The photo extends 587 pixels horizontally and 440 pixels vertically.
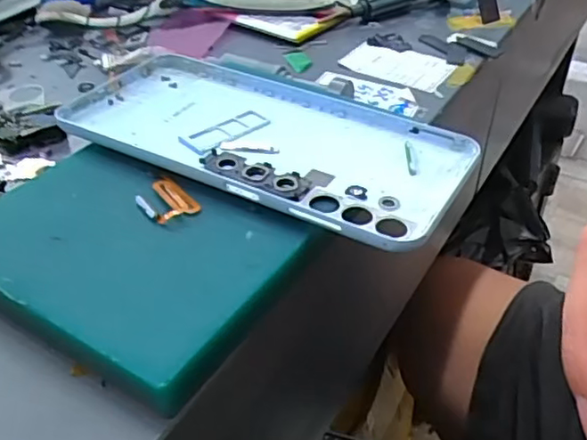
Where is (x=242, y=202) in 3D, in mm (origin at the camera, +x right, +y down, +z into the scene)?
(-18, -6, 223)

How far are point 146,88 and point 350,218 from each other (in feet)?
0.429

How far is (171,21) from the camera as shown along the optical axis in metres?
0.393

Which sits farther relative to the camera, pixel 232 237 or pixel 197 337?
pixel 232 237

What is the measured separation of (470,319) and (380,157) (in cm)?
34.9

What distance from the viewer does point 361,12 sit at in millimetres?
389

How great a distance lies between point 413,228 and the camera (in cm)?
21.0

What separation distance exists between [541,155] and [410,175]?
825 mm

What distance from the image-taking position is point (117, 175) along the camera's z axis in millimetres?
240

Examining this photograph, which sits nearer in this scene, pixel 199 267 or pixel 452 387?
pixel 199 267

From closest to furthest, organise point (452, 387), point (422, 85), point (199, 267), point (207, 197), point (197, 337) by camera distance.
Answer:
point (197, 337) → point (199, 267) → point (207, 197) → point (422, 85) → point (452, 387)

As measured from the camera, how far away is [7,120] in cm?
29.4

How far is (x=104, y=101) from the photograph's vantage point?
0.278 m

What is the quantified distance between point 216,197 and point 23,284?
7.0 cm

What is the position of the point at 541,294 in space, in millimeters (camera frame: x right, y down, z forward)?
(215, 64, 527)

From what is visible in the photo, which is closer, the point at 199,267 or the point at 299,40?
the point at 199,267

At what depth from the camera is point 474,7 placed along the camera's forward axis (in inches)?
16.15

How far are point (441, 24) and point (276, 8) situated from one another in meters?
0.104

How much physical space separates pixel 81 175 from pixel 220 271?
7.7cm

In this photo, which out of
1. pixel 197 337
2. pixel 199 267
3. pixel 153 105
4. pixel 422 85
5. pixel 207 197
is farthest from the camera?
pixel 422 85

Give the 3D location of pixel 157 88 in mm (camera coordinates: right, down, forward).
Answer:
(-64, -62, 291)

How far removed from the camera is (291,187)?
22.6cm

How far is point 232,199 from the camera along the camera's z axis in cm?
22.4
